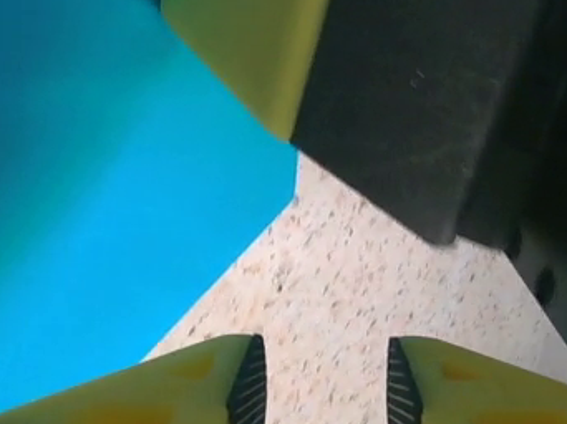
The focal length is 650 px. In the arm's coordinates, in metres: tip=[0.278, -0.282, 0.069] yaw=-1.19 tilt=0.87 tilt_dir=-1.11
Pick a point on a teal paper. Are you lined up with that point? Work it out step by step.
Teal paper: at (72, 179)
Going straight down, the gripper lands at: (99, 223)
Gap right in the picture ≈ -0.003 m
Gap up in the picture ≈ 0.011 m
Picture right, in the arm's axes = (cos(yaw), sin(yaw)) = (cos(-1.19), sin(-1.19)) = (0.372, -0.928)
Picture up, in the arm's axes = (-sin(yaw), cos(yaw)) = (0.928, 0.372)
Move = gap right · picture right + gap up · picture up = -0.003 · (0.372, -0.928) + 0.011 · (0.928, 0.372) = (0.009, 0.007) m
Target = tip + move = (0.278, -0.282) + (0.009, 0.007) = (0.287, -0.275) m
Length of the move = √(0.009² + 0.007²) = 0.011 m
Lined up (within 0.02 m)? 0.011 < 0.02, so yes
